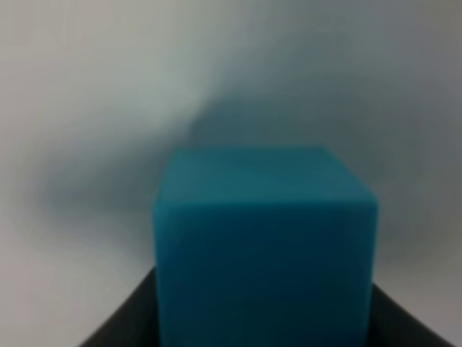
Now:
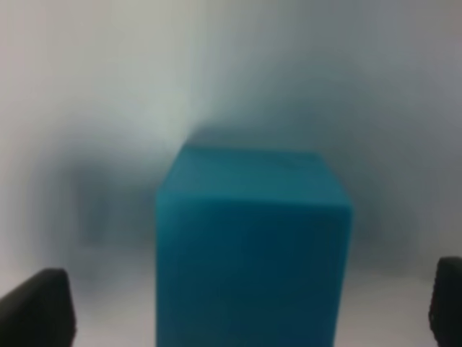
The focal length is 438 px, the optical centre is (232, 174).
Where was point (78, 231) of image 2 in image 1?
[70, 210]
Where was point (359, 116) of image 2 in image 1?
[333, 77]
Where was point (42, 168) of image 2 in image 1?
[29, 151]
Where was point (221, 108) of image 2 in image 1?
[196, 80]
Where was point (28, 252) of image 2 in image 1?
[24, 233]
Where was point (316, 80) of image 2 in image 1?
[288, 44]
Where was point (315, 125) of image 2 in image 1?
[290, 89]
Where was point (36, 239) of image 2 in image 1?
[30, 220]
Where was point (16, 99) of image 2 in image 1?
out of view
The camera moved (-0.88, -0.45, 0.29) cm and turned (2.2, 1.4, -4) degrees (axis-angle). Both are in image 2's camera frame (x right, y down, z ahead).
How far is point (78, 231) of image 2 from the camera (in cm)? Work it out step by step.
Same point in image 1: (70, 210)
Lens distortion: small
Corrected for the turn = (70, 210) rotated by (-2.2, -1.4, 4) degrees = (54, 215)
Disparity in x = 54 − 78 = -24 px
Pixels from centre = 54 − 232 = -178 px
Depth = (focal length × move right − pixels from centre × move ahead) / disparity = (438 × (-0.88) − (-178) × 0.29) / (-24) = (-385.44 − (-51.62)) / (-24) = -333.82 / (-24) = 13.9 cm
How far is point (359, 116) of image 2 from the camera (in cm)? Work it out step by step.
Same point in image 1: (333, 77)
Lens distortion: small
Corrected for the turn = (333, 77) rotated by (-2.2, -1.4, 4) degrees = (327, 102)
Disparity in x = 327 − 359 = -32 px
Pixels from centre = 327 − 232 = 95 px
Depth = (focal length × move right − pixels from centre × move ahead) / disparity = (438 × (-0.88) − 95 × 0.29) / (-32) = (-385.44 − 27.55) / (-32) = -412.99 / (-32) = 12.9 cm
